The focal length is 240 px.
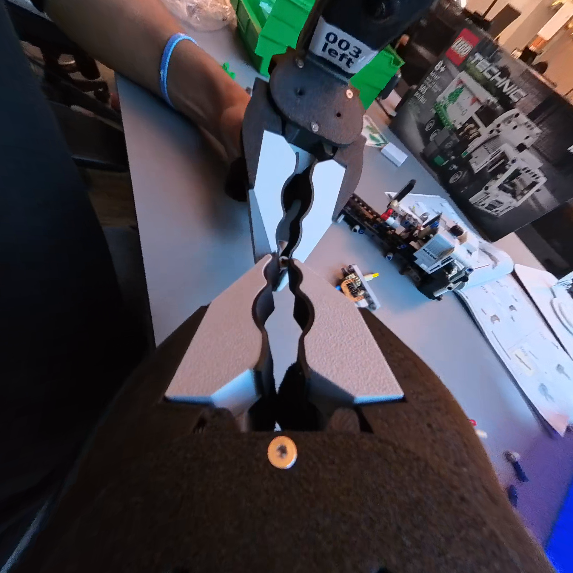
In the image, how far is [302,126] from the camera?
16.1cm

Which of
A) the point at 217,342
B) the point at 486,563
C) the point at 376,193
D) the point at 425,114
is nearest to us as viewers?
the point at 486,563

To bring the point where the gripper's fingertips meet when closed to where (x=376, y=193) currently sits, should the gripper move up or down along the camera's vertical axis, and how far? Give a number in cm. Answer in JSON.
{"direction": "up", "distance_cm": 13.5}

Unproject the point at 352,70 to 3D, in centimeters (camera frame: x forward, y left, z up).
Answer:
(16.6, -4.6, 14.9)

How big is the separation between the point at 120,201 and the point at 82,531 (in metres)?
1.249

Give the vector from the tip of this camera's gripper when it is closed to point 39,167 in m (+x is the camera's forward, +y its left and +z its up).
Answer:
(0.008, 0.164, 0.064)

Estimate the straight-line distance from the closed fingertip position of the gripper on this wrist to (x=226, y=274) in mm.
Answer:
75

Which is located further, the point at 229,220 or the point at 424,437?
the point at 229,220

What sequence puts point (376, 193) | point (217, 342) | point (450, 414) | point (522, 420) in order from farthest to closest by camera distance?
point (376, 193), point (522, 420), point (217, 342), point (450, 414)

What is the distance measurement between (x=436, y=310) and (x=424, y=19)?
5.814ft

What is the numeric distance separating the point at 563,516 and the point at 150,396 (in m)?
0.377

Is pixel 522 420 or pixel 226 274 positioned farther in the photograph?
pixel 522 420

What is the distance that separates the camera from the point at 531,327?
0.370 m

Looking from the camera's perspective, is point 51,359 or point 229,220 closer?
point 51,359

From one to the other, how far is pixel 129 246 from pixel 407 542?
38.5 centimetres

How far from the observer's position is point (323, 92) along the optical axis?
16.6 cm

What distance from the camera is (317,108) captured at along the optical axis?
16.4cm

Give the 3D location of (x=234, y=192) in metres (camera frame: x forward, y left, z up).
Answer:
(0.198, 0.043, 0.078)

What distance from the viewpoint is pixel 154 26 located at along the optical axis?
23.3 centimetres

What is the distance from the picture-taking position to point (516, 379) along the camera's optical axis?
0.294m

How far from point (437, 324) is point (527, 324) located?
20.6cm

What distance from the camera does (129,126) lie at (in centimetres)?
24.4

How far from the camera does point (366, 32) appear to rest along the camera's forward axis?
0.435 feet

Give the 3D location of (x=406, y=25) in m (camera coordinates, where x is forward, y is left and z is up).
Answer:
(0.122, -0.061, 0.132)

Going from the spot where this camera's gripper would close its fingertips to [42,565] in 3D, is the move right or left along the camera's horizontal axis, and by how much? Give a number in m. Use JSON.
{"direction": "left", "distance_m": 0.039}

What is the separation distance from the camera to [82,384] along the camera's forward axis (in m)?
0.196

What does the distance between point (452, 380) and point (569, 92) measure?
25.153 feet
